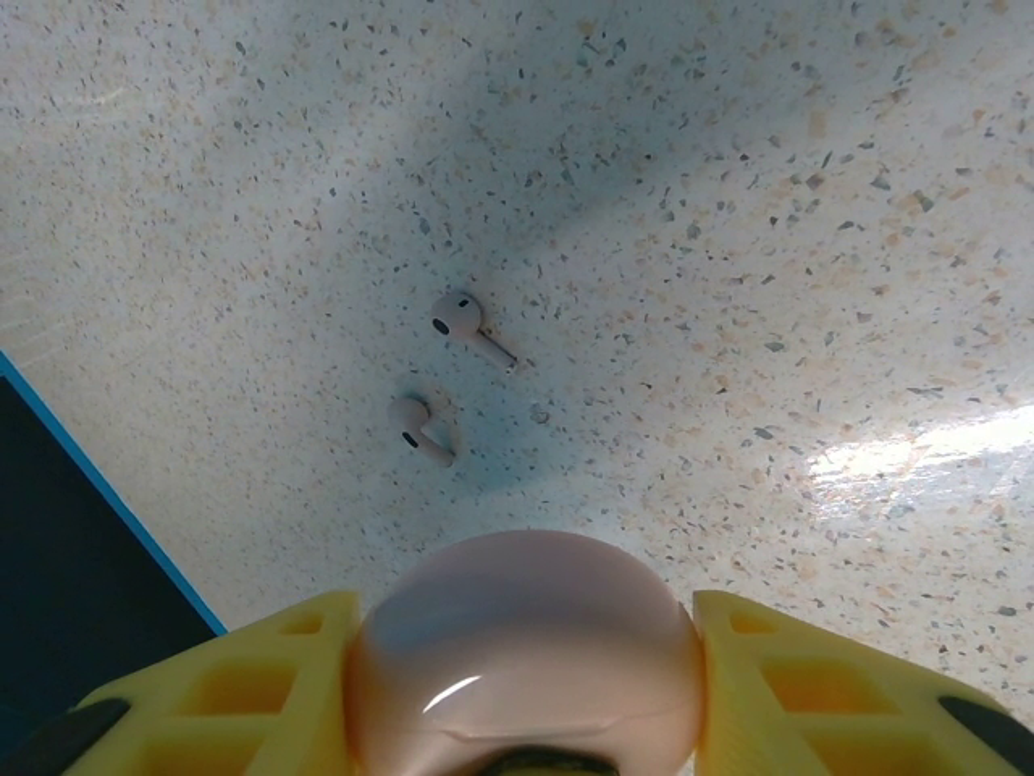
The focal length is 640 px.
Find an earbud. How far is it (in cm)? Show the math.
Pixel: (407, 413)
Edge pixels: (398, 398), (442, 465)
Span in pixels = √((442 - 398)² + (465 - 398)²) = 80 px
Actual span ≈ 3.1 cm
Distance from the camera = focal length × actual span / span in pixels = 640 × 3.1 / 80 = 24.8 cm
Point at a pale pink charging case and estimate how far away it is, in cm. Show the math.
Pixel: (522, 637)
Edge pixels: (351, 653), (701, 653)
Span in pixels = 701 - 351 = 350 px
Actual span ≈ 4.2 cm
Distance from the camera = focal length × actual span / span in pixels = 640 × 4.2 / 350 = 7.7 cm
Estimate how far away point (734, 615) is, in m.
0.081
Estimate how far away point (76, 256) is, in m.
0.339
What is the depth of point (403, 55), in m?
0.172
